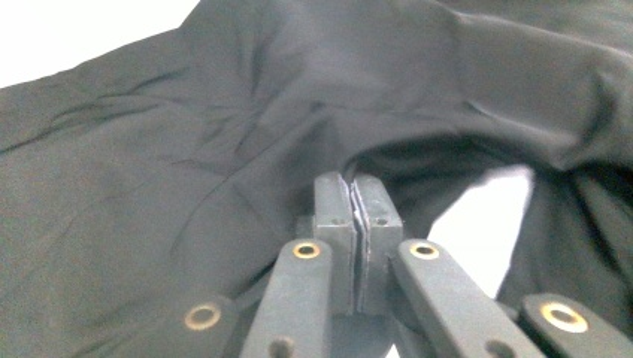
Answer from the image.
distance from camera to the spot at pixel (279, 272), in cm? Its depth is about 6.3 cm.
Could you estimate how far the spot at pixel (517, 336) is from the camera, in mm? Depth: 48 mm.
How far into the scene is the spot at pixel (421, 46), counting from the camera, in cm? Approximately 16.6 cm.
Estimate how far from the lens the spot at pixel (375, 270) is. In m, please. The depth is 0.082 m.
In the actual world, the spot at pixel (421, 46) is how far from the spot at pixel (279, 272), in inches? Roughly 5.8 in in a straight line.
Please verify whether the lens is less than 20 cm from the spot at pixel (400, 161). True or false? True.
